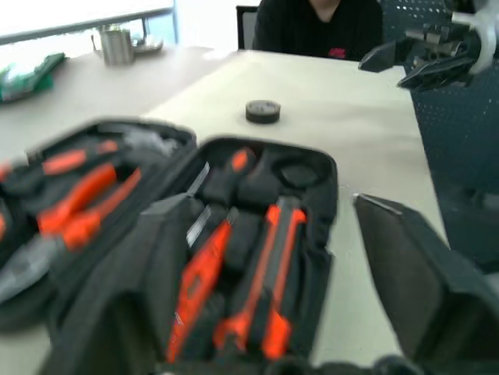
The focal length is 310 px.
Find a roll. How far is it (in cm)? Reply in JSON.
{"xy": [262, 112], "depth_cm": 43.6}
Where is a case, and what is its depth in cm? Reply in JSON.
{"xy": [235, 233], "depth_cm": 22.1}
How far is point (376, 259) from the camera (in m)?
0.086
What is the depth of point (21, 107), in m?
0.473
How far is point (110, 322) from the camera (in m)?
0.063
